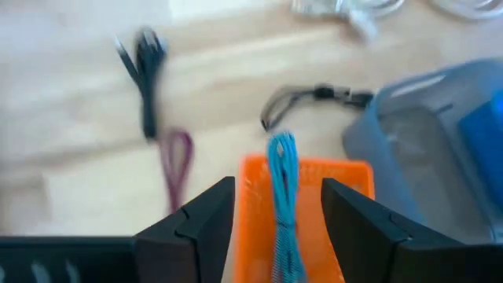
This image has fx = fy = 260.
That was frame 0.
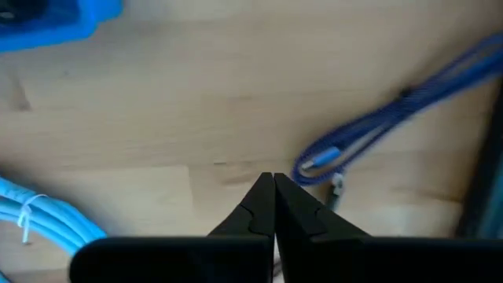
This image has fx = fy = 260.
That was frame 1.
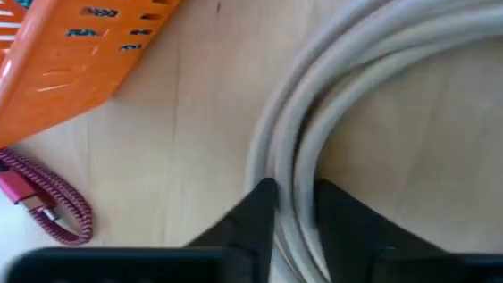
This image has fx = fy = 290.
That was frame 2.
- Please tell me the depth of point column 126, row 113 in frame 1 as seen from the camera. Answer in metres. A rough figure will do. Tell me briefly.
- It's roughly 0.17m from the lens.
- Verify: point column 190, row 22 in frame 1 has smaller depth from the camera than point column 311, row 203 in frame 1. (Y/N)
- N.
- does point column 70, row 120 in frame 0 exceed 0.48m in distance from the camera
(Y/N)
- N.
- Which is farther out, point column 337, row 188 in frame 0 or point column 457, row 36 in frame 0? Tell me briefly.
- Point column 457, row 36 in frame 0 is the farther one.
